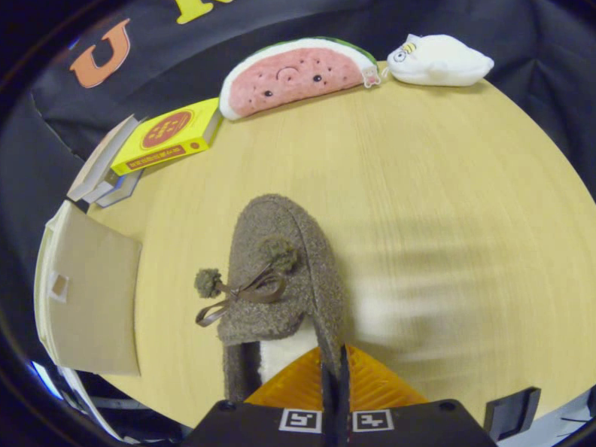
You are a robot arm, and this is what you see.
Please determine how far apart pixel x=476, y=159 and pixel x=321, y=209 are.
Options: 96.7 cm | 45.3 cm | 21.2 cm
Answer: 21.2 cm
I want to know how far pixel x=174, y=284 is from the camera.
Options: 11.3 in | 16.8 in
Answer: 11.3 in
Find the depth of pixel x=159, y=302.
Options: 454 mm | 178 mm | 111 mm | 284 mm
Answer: 284 mm
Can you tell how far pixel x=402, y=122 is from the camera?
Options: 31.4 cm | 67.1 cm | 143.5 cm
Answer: 31.4 cm
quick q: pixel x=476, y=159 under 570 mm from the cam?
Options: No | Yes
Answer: Yes
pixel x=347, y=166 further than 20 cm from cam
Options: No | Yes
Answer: Yes
